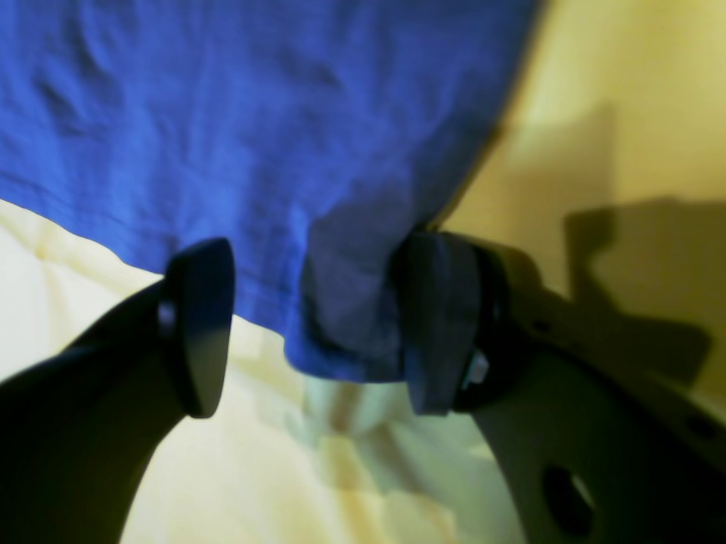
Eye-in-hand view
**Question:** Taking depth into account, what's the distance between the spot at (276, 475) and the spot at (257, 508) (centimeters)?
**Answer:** 2.6

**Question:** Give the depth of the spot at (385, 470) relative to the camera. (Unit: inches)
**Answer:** 5.3

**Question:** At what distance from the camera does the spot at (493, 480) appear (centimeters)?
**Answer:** 11.8

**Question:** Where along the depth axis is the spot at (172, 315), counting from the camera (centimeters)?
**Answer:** 7.1

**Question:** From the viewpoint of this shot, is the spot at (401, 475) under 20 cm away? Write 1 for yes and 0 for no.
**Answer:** 1

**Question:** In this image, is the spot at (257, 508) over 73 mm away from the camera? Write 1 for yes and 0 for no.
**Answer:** 1

